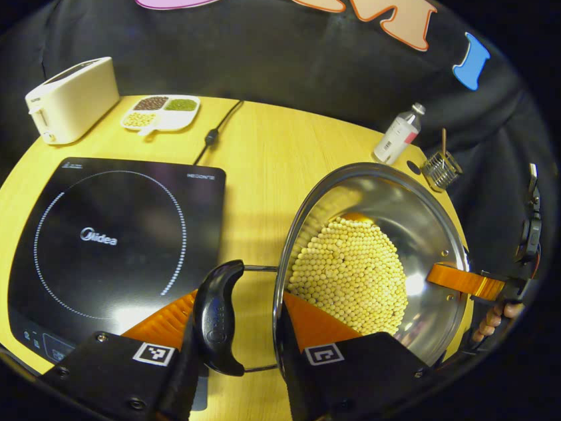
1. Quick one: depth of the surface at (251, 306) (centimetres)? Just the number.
21.8
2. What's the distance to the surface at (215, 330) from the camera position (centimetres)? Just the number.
9.2
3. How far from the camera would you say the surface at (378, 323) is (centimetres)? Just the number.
17.8
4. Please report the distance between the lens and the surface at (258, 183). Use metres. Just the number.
0.328
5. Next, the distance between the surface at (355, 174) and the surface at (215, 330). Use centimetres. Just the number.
16.8
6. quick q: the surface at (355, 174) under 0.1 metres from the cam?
no
